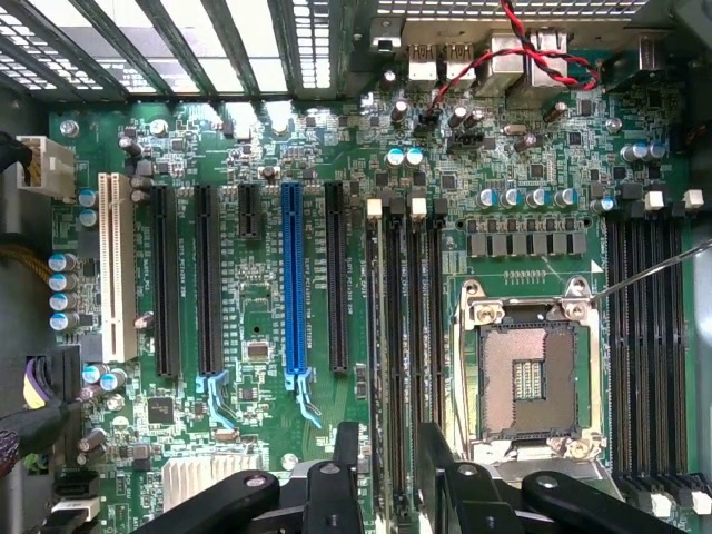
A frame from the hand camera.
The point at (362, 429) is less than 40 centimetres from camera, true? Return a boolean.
True
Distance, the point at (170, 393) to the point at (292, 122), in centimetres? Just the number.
14.6
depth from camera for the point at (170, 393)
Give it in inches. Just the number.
8.4
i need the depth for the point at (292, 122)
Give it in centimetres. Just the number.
21.7
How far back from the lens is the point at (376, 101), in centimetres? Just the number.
21.9
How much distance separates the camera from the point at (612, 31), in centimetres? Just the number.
19.6
